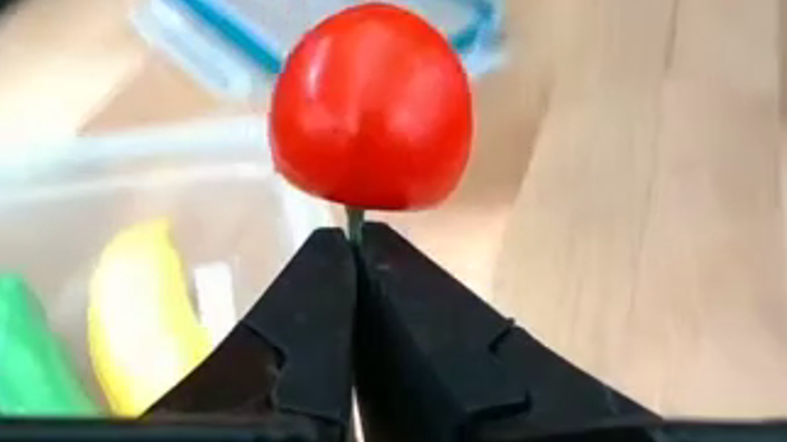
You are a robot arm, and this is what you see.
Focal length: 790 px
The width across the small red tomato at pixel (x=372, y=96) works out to 2.5 cm.
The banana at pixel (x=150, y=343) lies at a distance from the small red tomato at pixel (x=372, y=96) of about 15.1 cm.
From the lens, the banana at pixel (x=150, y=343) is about 22.4 cm away.
